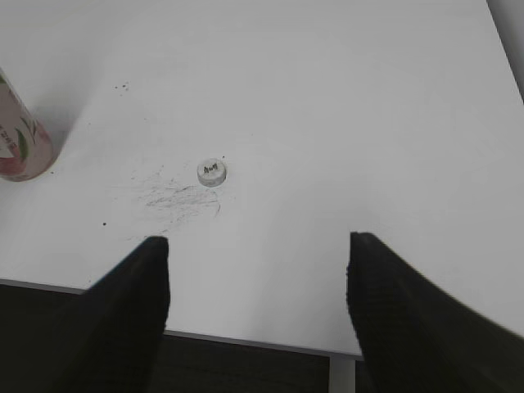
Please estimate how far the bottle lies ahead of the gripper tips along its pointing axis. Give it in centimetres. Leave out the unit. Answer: 28.9
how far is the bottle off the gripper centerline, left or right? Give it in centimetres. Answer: 22.8 left
